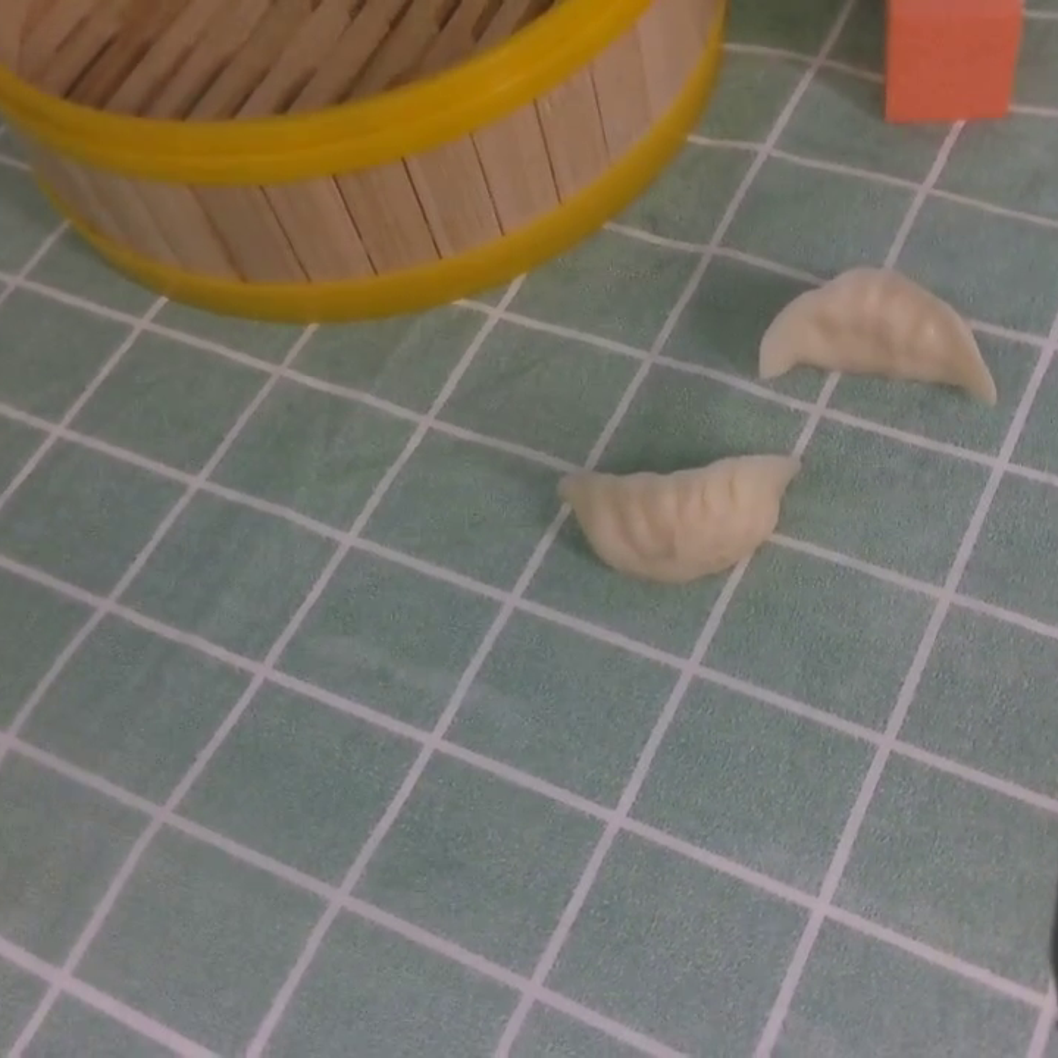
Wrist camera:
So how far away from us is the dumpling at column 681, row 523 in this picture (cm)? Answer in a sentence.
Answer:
In this image, the depth of the dumpling at column 681, row 523 is roughly 31.0 centimetres.
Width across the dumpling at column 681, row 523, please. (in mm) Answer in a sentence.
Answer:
The width across the dumpling at column 681, row 523 works out to 26 millimetres.
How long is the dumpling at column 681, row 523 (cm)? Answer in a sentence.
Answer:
Physically, the dumpling at column 681, row 523 is about 4.7 centimetres in length.
